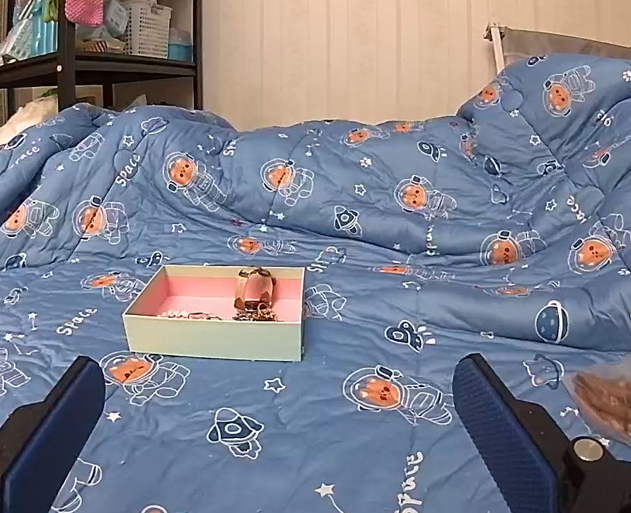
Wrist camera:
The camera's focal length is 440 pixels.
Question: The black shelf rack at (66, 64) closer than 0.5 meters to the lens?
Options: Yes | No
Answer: No

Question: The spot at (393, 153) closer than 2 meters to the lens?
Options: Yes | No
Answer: Yes

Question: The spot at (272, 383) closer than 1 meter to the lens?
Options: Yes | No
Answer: Yes

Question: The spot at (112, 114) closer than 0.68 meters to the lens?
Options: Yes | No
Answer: No

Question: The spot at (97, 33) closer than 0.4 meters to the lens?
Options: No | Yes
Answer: No

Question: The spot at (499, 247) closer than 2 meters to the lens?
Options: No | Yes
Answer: Yes

